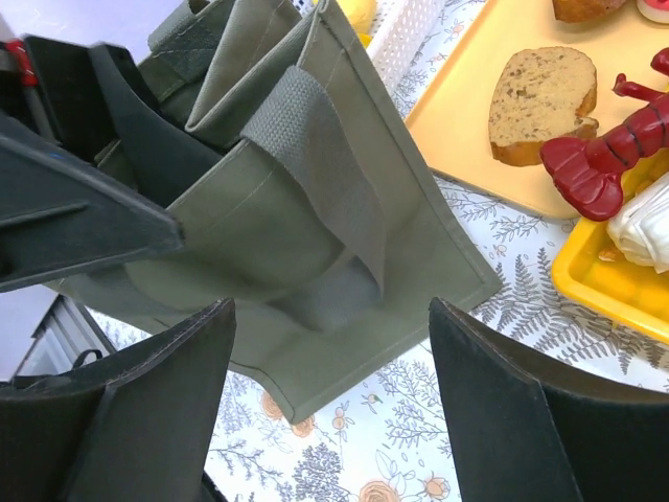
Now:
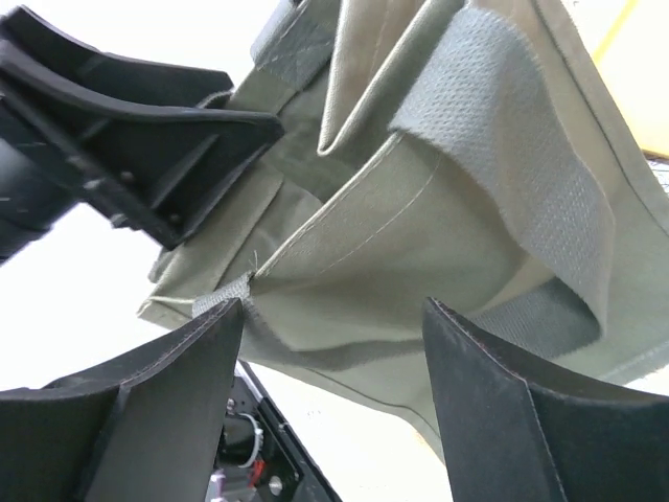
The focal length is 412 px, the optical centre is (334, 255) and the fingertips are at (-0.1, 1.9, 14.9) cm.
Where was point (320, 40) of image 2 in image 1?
[211, 45]
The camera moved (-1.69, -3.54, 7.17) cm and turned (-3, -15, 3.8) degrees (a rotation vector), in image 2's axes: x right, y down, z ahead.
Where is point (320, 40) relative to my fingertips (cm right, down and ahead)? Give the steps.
Match in image 1: (211, 45)
Lens distortion: too large to triangulate
Depth by eye ~ 19.6 cm
Right of the camera = (x - centre x) * depth / focal length = (320 - 334) * 19.6 / 412 = -0.7 cm
Down from the camera = (y - centre y) * depth / focal length = (40 - 255) * 19.6 / 412 = -10.2 cm
Offset = (right, down, depth) - fingertips = (-0.7, -10.2, 19.6) - (-0.1, 1.9, 14.9) = (-0.6, -12.1, 4.7) cm
If I closed now, would that point be between the fingertips? no
